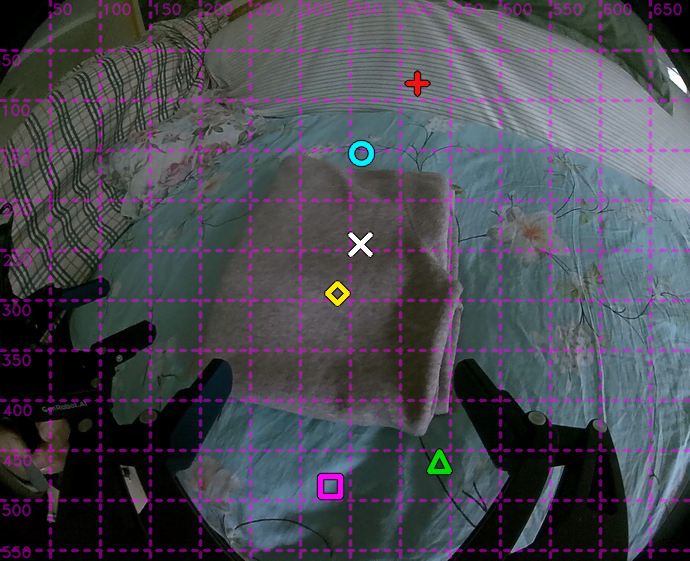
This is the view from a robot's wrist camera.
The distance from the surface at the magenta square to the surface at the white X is 20 centimeters.
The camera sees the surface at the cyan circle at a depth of 41 centimeters.
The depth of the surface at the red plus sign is 40 centimeters.
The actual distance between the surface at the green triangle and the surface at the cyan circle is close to 43 centimeters.
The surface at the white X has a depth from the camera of 23 centimeters.
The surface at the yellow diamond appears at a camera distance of 21 centimeters.
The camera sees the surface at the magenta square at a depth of 15 centimeters.
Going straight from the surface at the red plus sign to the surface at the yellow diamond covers 47 centimeters.
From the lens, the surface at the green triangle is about 14 centimeters away.
